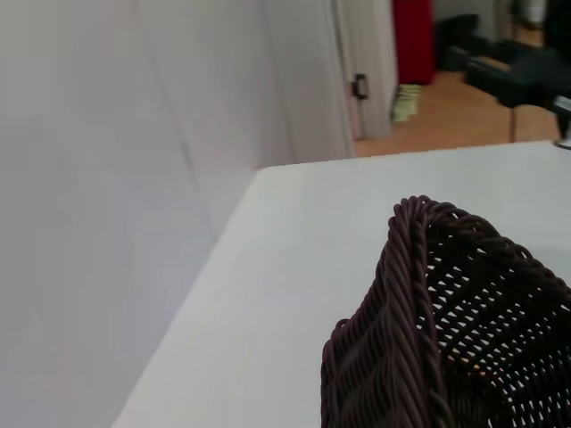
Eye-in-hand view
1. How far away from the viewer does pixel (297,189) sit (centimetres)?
The camera is 90.3 centimetres from pixel (297,189).
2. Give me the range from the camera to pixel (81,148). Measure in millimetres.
Somewhere near 512 millimetres.
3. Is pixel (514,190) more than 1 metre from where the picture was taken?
No.
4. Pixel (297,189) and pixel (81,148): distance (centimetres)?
Just about 44.6 centimetres.
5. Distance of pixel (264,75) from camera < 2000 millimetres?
Yes.
